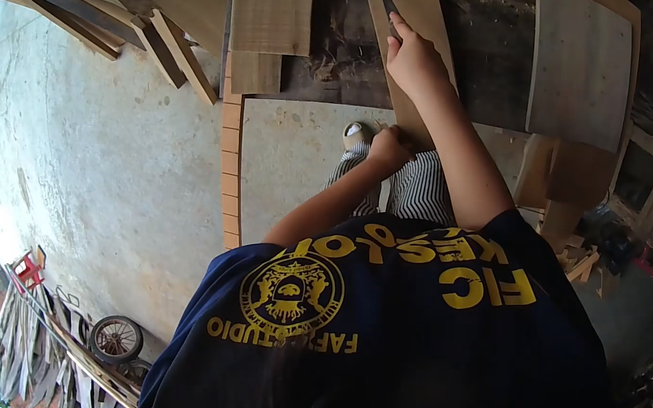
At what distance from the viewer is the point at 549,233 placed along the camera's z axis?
21.20 inches

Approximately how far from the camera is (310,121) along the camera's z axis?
1310mm

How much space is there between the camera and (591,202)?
1.479 feet

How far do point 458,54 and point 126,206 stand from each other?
6.784 feet

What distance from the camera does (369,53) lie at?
1.579 feet

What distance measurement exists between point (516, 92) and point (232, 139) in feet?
1.935

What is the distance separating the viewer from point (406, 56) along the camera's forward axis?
33.9cm

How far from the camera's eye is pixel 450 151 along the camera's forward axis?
12.78 inches

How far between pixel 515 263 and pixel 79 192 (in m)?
2.659

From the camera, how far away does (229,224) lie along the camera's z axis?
675 millimetres

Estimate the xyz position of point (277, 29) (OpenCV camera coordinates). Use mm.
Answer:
(-91, -306, 448)

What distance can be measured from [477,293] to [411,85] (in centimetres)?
25.6

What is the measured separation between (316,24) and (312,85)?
11.9 cm

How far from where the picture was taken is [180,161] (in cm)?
150.0

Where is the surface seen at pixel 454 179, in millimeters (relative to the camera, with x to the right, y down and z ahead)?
(157, -29, 336)

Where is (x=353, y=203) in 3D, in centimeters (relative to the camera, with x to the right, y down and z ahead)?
(4.0, -0.1, 44.3)

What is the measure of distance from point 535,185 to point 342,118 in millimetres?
914

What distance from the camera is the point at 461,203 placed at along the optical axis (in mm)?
333
